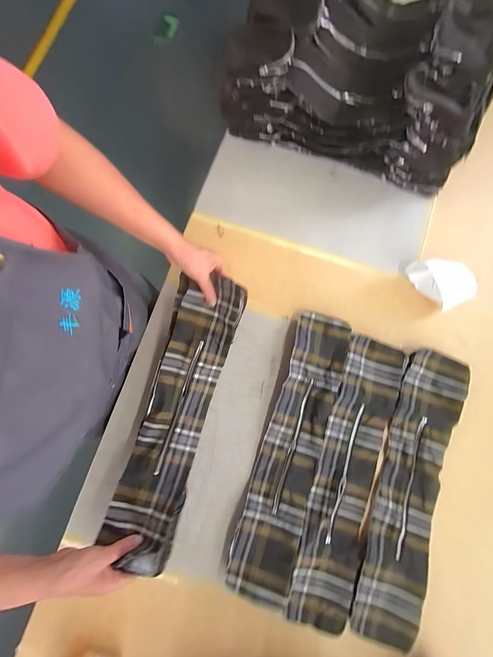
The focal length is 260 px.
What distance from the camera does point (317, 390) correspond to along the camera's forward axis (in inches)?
21.26

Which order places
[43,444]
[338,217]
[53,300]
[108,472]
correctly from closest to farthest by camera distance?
[53,300] < [43,444] < [108,472] < [338,217]

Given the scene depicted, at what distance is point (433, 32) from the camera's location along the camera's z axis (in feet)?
1.660

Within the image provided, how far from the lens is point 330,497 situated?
0.496 m

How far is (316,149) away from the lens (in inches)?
24.50

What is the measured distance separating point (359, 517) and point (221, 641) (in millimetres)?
330

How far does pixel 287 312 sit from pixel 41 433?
0.474 metres

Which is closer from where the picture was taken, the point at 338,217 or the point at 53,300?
the point at 53,300

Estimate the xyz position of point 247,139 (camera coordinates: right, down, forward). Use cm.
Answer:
(0.2, -47.7, 65.5)

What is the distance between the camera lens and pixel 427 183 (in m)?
0.603

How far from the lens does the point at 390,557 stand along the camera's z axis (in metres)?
0.470

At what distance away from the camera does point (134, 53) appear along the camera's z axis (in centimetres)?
169.5

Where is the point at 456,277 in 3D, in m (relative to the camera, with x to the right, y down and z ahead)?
(0.448, -0.109, 0.556)

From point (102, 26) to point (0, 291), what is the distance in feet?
8.339

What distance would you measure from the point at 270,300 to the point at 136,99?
2.221 m

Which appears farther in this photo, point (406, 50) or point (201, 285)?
point (406, 50)

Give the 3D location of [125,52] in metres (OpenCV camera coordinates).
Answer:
(-0.790, -1.807, 1.699)

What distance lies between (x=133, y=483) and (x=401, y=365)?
562mm

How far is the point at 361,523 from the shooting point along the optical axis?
1.607ft

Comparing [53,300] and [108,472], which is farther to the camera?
[108,472]

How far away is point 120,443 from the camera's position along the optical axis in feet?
1.824

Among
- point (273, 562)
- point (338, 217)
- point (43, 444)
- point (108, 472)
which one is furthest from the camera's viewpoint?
point (338, 217)

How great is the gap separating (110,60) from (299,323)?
93.18 inches
